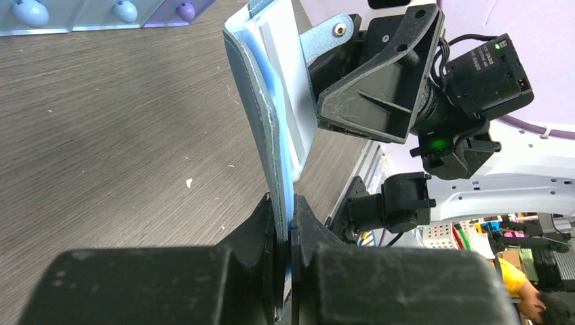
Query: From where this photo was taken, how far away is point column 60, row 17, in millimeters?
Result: 233 millimeters from the camera.
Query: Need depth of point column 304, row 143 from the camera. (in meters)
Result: Close to 0.187 meters.
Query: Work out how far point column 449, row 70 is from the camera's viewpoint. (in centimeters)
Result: I'd estimate 27.2 centimeters.
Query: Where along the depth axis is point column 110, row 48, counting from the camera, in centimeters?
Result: I'd say 28.2 centimeters.
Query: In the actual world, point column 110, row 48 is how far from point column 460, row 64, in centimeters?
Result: That's roughly 33.1 centimeters.
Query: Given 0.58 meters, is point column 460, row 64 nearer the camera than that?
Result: yes
